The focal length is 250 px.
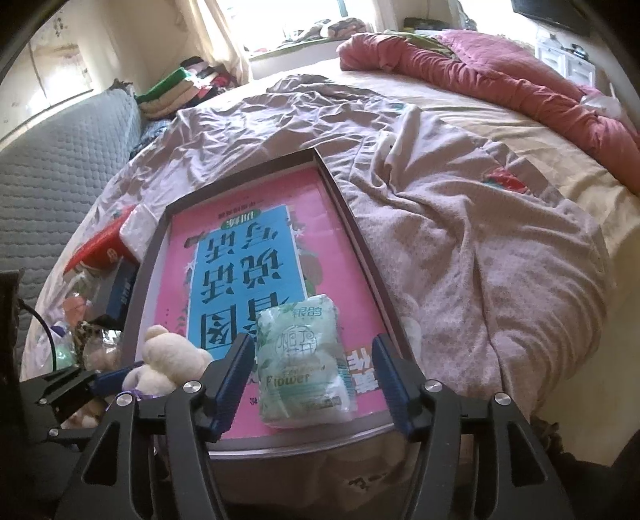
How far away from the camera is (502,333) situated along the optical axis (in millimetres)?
141

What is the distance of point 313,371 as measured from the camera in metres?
0.123

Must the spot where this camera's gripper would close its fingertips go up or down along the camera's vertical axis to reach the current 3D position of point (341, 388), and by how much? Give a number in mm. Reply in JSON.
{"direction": "down", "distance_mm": 24}

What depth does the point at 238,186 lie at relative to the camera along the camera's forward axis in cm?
30.4

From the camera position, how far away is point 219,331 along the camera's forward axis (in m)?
0.190

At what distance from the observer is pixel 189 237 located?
11.00 inches

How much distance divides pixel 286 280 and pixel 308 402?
11.0 centimetres

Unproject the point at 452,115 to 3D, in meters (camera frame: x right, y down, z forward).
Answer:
(0.273, -0.316, 0.362)

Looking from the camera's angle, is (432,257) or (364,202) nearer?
(432,257)

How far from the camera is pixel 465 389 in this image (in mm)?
125

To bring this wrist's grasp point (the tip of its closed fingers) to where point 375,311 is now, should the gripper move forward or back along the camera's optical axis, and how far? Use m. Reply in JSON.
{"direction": "forward", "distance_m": 0.041}

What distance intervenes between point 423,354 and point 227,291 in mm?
169

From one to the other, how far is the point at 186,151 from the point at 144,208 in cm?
36.1

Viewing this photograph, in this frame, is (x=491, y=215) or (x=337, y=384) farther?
(x=491, y=215)

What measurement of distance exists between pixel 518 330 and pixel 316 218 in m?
0.210

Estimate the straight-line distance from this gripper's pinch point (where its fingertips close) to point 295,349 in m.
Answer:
0.014

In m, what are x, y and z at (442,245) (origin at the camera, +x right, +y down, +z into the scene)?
(0.103, -0.023, 0.181)

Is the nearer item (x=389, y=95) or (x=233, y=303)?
(x=233, y=303)

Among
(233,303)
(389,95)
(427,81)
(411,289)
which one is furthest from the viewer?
(427,81)

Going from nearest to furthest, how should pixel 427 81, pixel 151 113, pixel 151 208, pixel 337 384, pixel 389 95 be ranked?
1. pixel 337 384
2. pixel 151 208
3. pixel 389 95
4. pixel 427 81
5. pixel 151 113

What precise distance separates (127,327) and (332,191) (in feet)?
0.834

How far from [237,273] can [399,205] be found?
0.167 metres

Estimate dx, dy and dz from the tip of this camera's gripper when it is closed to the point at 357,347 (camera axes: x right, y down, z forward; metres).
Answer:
(0.027, 0.013, 0.029)

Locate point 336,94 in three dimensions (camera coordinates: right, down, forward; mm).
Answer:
(55, -469, 519)

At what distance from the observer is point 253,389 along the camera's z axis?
15.6 cm

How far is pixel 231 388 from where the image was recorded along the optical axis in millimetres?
81

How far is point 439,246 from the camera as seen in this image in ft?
0.596
